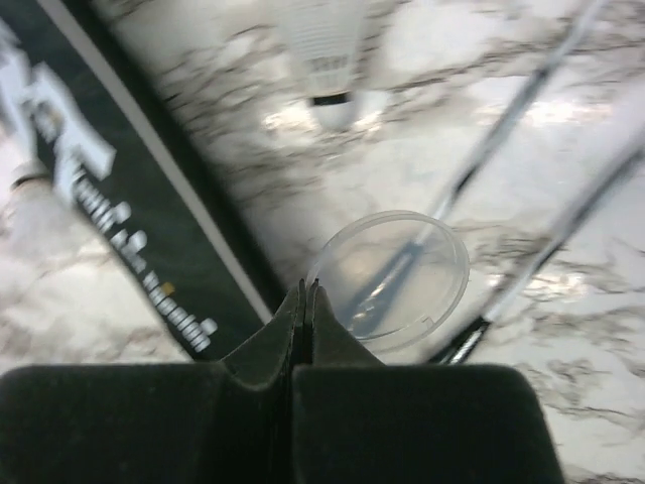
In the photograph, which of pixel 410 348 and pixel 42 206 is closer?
pixel 410 348

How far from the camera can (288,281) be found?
0.998 feet

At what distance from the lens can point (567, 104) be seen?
22.8cm

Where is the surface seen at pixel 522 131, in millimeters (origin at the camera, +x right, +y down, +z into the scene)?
(119, -68, 238)

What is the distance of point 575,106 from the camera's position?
0.745 feet

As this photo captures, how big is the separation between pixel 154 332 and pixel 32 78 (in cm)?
21.6

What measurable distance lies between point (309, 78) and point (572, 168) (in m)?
0.168

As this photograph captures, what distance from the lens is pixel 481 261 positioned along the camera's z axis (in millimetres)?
261

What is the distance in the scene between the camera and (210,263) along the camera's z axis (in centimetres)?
24.4

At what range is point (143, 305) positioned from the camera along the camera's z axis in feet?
1.146

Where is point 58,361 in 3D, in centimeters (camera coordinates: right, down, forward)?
(-27.0, 11.9, 39.7)

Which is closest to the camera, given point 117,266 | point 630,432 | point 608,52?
point 608,52

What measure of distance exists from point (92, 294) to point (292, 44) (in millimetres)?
284

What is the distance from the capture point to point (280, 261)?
30.2cm

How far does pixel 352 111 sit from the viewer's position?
10.33 inches

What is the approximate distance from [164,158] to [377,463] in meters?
0.230

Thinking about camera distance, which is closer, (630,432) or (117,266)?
(630,432)
